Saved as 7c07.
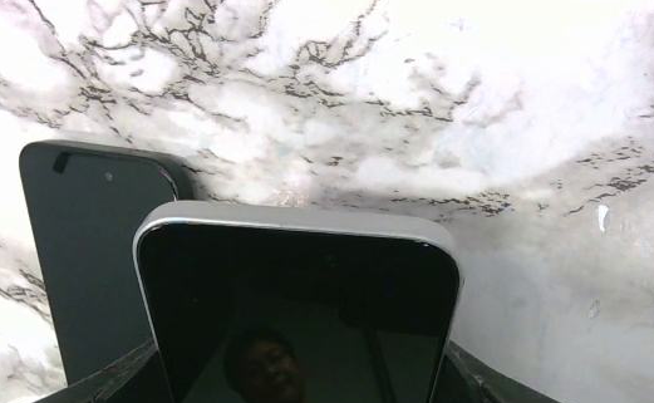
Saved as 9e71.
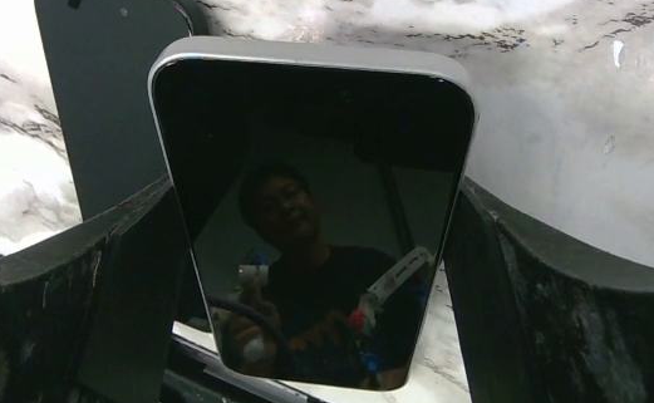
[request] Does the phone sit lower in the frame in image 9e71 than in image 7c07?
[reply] no
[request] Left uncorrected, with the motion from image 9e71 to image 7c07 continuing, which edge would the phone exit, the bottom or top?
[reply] bottom
